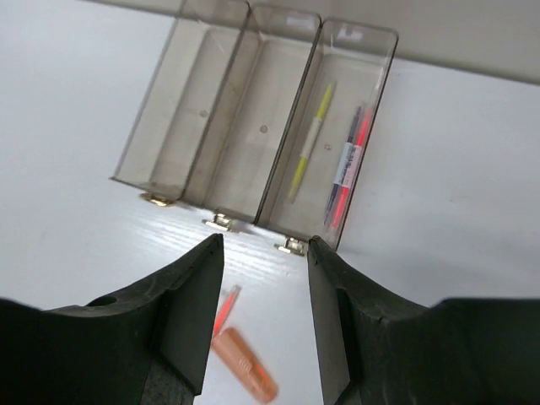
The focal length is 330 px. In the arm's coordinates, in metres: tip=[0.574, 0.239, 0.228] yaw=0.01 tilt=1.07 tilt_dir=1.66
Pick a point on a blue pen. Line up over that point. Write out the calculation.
Blue pen: at (348, 148)
Going straight down, the gripper lands at: (300, 254)
Offset right in the picture ≈ 0.051 m
Offset up in the picture ≈ 0.117 m
Picture right, in the arm's axes = (cos(yaw), sin(yaw)) = (cos(0.01), sin(0.01)) = (1.000, 0.010)
Picture up, in the arm's axes = (-sin(yaw), cos(yaw)) = (-0.010, 1.000)
Move = offset right · picture right + offset up · picture up = 0.051 · (1.000, 0.010) + 0.117 · (-0.010, 1.000) = (0.050, 0.118) m
Goal = tip + move = (0.574, 0.239) + (0.050, 0.118) = (0.624, 0.357) m
Distance to move = √(0.050² + 0.118²) = 0.128 m
Lined up already (within 0.02 m)? 0.128 ≥ 0.02, so no
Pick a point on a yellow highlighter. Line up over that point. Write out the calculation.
Yellow highlighter: at (317, 121)
Going straight down, the gripper lands at: (300, 254)
Offset right in the picture ≈ 0.019 m
Offset up in the picture ≈ 0.151 m
Picture right, in the arm's axes = (cos(yaw), sin(yaw)) = (cos(0.01), sin(0.01)) = (1.000, 0.010)
Picture up, in the arm's axes = (-sin(yaw), cos(yaw)) = (-0.010, 1.000)
Move = offset right · picture right + offset up · picture up = 0.019 · (1.000, 0.010) + 0.151 · (-0.010, 1.000) = (0.017, 0.151) m
Goal = tip + move = (0.574, 0.239) + (0.017, 0.151) = (0.591, 0.390) m
Distance to move = √(0.017² + 0.151²) = 0.152 m
Lined up already (within 0.02 m)? 0.152 ≥ 0.02, so no
